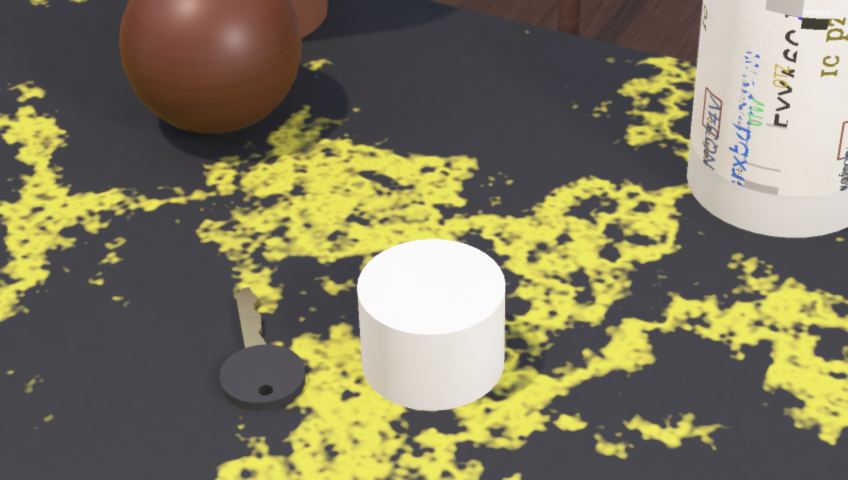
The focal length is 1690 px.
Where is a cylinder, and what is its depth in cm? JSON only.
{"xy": [432, 324], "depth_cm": 42.5}
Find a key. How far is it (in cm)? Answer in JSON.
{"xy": [260, 365], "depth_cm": 44.9}
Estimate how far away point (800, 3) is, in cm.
44.4
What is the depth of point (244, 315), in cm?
46.6
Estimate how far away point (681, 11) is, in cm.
240.8
